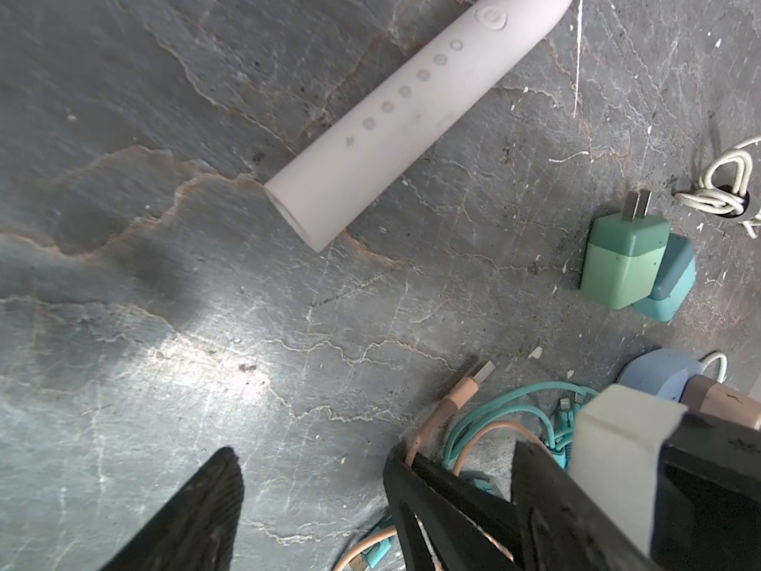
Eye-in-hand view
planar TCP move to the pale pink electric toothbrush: Right 1 inch, then up 3 inches
